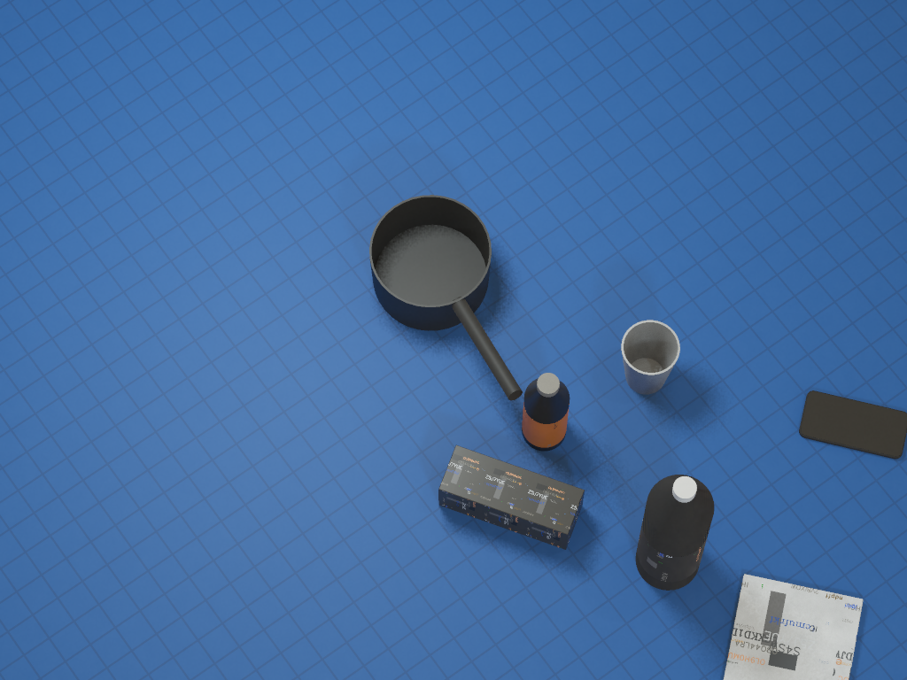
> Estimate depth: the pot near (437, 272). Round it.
~4.1 m
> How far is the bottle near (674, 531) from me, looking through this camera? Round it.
~3.7 m
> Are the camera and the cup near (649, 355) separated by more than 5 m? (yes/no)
no
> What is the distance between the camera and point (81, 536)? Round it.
~4.0 m
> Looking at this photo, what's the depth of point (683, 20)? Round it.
~4.3 m
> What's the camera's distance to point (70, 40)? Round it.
~4.2 m
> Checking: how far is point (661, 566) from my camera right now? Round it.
~3.8 m
